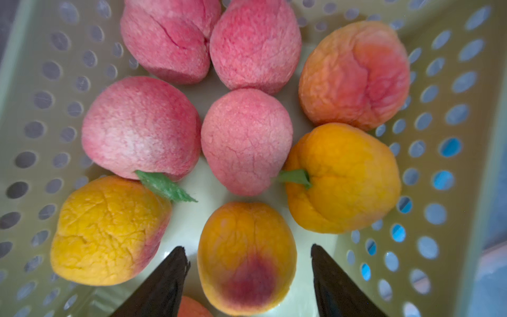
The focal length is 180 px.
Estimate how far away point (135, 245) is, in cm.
10.9
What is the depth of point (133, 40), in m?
0.11
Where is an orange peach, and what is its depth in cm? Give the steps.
Location: (243, 228)
Endpoints: (197, 258), (296, 258)
Size in the image = 296 − 197 = 99 px
Actual size ≈ 5.9 cm
Depth = focal length × actual size ÷ size in the image = 180 × 5.9 ÷ 99 = 10.7 cm
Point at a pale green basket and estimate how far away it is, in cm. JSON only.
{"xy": [439, 137], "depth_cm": 8.6}
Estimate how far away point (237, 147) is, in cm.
9.6
